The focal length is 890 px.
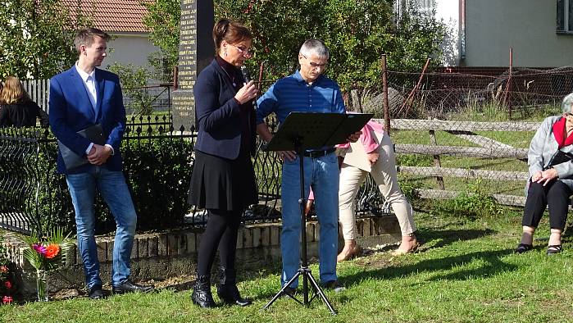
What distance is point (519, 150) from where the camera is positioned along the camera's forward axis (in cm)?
1023

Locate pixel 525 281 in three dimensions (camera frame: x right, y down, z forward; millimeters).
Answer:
(1804, 905, 6709)

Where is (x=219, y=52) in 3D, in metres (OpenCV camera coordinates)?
(-0.46, -0.75, 6.10)

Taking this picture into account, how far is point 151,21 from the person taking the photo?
27297 millimetres

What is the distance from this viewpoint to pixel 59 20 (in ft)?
61.7

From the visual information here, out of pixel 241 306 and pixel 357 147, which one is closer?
pixel 241 306

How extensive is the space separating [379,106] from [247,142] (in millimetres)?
10864

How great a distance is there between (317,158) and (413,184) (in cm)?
487

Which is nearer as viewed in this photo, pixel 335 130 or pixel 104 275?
pixel 335 130

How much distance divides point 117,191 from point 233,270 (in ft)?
3.88

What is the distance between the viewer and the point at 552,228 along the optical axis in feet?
26.8

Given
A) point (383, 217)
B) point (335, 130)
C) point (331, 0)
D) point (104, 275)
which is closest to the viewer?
point (335, 130)

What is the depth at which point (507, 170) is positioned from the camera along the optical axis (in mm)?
13212

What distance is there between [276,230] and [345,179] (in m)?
0.83

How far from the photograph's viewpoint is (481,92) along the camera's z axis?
19.0m

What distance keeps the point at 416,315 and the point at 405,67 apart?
46.9ft

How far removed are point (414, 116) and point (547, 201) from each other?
29.0 ft

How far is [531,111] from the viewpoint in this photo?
18362mm

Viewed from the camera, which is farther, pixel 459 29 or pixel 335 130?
pixel 459 29

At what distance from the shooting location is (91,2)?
33926mm

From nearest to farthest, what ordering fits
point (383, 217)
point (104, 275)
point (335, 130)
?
point (335, 130) → point (104, 275) → point (383, 217)

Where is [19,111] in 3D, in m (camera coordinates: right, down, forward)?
(-3.14, -0.59, 10.36)

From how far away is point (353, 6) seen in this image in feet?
64.1
